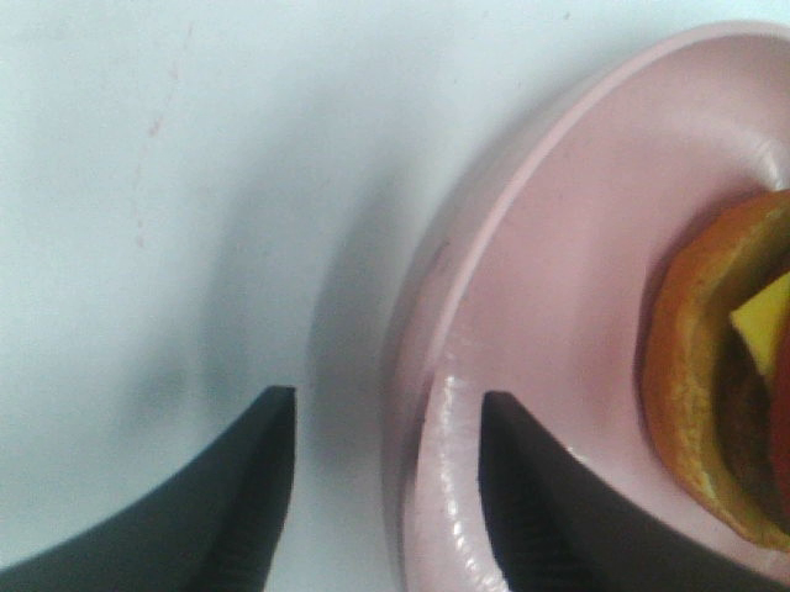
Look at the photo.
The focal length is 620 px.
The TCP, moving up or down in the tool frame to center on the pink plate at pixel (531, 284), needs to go 0.014 m up.
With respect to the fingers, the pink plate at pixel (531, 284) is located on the right.
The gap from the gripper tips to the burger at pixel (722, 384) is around 0.092 m.
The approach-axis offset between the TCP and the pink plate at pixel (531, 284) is 0.043 m.
